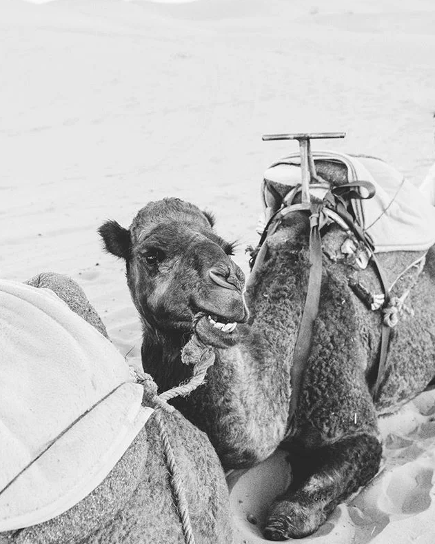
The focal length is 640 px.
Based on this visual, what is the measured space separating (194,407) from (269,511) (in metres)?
0.62

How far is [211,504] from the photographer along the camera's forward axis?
1.97 metres

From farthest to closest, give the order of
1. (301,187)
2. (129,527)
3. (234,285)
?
(301,187)
(234,285)
(129,527)

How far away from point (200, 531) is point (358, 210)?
79.2 inches

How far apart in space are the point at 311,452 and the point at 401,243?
1.27 metres

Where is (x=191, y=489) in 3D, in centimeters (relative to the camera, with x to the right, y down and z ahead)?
(-8, 64, 189)

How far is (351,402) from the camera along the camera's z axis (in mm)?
2960

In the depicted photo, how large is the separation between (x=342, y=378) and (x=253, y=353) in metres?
0.48

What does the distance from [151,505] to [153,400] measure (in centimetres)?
34

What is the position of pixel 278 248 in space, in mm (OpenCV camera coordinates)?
(307, -117, 3211)

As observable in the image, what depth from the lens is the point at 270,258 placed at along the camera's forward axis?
127 inches

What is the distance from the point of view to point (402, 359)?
3429mm

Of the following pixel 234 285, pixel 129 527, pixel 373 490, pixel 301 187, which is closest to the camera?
pixel 129 527

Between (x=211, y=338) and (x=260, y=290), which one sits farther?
(x=260, y=290)

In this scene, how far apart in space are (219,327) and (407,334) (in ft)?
5.59

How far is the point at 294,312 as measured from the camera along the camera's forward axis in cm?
302

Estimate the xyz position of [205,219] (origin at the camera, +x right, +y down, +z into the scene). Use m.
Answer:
(-0.05, -0.22, 2.65)

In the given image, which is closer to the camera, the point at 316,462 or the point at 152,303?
the point at 152,303

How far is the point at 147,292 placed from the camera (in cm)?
242

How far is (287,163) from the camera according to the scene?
367 cm

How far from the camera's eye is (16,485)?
55.2 inches

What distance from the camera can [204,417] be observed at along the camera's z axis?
2.41 metres

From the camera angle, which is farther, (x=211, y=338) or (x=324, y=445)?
(x=324, y=445)
